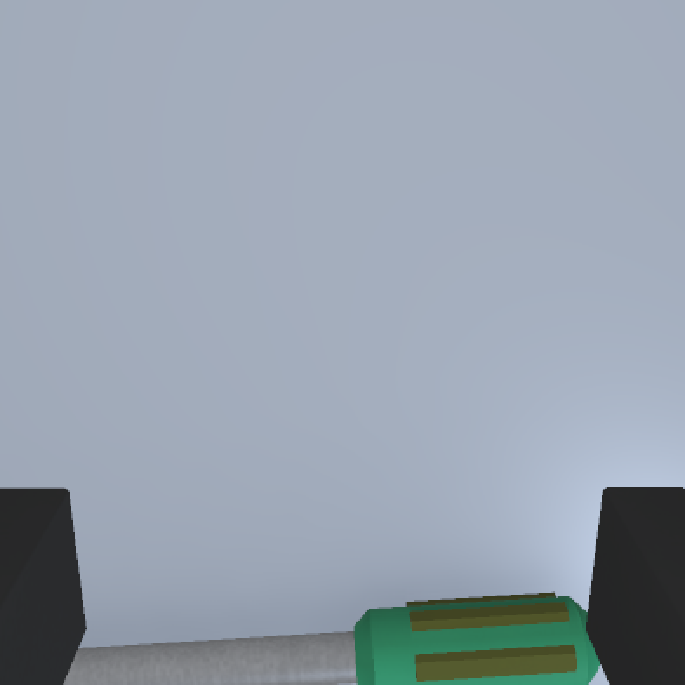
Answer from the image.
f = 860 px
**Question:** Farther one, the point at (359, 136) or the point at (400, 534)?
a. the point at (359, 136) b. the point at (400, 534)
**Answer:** b

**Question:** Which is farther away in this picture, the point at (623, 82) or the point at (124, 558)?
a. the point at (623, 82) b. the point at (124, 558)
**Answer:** b

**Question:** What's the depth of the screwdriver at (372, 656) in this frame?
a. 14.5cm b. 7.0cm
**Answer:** a

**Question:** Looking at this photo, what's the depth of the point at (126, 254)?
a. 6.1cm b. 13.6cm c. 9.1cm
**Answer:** b

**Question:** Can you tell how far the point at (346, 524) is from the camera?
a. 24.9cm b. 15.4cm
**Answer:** b

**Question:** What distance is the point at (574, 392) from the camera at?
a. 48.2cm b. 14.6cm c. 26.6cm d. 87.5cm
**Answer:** b

